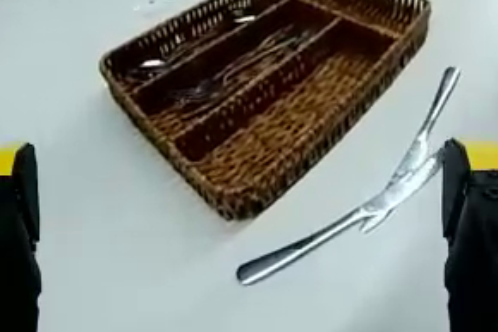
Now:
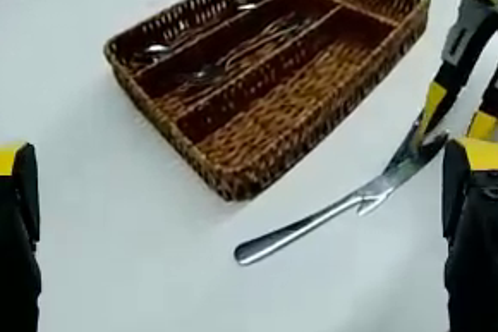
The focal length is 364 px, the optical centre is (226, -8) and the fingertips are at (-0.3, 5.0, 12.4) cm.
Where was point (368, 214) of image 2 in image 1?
[371, 230]
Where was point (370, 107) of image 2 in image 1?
[370, 121]
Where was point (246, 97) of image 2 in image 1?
[245, 113]
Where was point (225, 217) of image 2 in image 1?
[227, 237]
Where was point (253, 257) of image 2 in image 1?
[255, 276]
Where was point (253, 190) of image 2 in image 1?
[254, 209]
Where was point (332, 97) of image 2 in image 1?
[333, 113]
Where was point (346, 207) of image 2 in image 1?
[349, 224]
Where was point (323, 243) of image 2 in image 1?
[326, 261]
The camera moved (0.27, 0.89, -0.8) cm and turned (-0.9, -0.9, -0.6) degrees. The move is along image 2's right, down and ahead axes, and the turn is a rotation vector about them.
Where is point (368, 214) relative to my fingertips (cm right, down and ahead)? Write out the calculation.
In image 1: (371, 230)
Lens distortion: too large to triangulate
Depth ≈ 23.7 cm
Right of the camera ≈ 11.4 cm
Down from the camera ≈ 17.8 cm
Offset = (right, down, depth) - fingertips = (11.4, 17.8, 23.7) - (-0.3, 5.0, 12.4) = (11.7, 12.8, 11.3) cm
Between the fingers? no
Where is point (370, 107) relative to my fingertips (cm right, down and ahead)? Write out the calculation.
In image 1: (370, 121)
Lens distortion: too large to triangulate
Depth ≈ 33.8 cm
Right of the camera ≈ 14.6 cm
Down from the camera ≈ 11.7 cm
Offset = (right, down, depth) - fingertips = (14.6, 11.7, 33.8) - (-0.3, 5.0, 12.4) = (14.9, 6.7, 21.4) cm
Between the fingers? no
